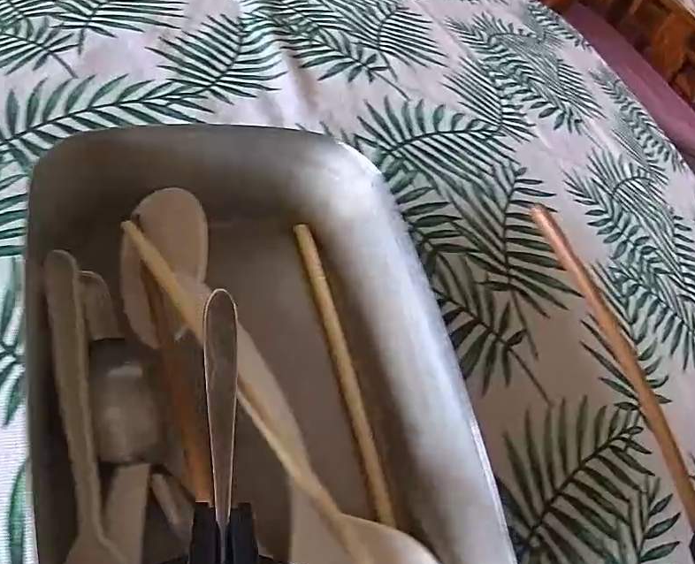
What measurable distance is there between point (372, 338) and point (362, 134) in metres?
0.145

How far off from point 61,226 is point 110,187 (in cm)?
2.3

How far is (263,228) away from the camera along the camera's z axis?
0.225m

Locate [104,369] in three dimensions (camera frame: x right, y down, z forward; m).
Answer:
(-0.079, 0.028, 0.165)

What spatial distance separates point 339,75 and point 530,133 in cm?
15.2

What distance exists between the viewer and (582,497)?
0.723ft

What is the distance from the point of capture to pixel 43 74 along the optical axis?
0.252 meters

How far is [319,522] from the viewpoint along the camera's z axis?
0.502 ft

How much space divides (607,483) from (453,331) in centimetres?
10.8

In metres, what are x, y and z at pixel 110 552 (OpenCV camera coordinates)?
(-0.063, 0.072, 0.123)

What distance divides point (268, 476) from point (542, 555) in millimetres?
124

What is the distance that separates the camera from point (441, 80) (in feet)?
1.260

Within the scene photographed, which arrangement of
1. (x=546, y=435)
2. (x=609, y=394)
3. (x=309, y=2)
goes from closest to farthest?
1. (x=546, y=435)
2. (x=609, y=394)
3. (x=309, y=2)

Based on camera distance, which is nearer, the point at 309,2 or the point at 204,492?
the point at 204,492

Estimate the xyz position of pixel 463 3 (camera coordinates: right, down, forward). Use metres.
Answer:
(0.139, -0.303, 0.529)

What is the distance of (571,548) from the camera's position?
0.204m

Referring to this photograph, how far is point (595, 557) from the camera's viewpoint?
0.675 feet

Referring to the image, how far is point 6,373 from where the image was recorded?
0.158 m

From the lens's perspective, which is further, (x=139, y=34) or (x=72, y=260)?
(x=139, y=34)

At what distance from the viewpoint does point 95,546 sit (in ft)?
0.399

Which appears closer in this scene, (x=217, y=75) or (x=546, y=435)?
(x=546, y=435)

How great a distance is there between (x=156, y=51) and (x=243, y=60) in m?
0.053

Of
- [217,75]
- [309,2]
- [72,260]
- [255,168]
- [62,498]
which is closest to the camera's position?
[62,498]
